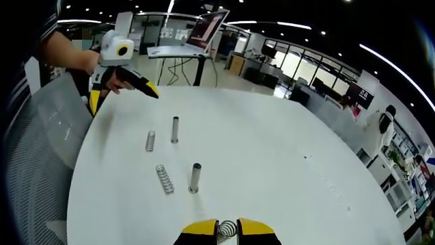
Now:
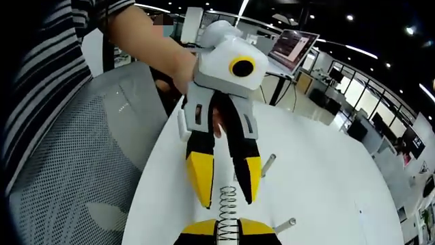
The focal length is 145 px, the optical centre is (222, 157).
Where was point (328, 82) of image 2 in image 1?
[262, 59]
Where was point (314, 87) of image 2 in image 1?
[248, 67]
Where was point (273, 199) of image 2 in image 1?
[189, 159]
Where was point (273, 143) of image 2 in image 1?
[189, 114]
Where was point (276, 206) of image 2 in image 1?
hidden
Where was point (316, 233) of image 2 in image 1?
[250, 184]
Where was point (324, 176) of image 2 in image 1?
[251, 132]
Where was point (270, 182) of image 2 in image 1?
[184, 145]
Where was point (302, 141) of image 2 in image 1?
[223, 107]
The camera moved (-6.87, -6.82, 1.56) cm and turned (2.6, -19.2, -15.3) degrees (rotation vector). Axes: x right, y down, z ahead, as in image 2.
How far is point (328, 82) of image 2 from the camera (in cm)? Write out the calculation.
Match in image 1: (262, 59)
Lens distortion: too large to triangulate
Estimated depth ≈ 342.2 cm
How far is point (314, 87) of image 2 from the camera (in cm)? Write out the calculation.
Match in image 1: (248, 67)
Lens distortion: too large to triangulate
Estimated depth ≈ 362.4 cm
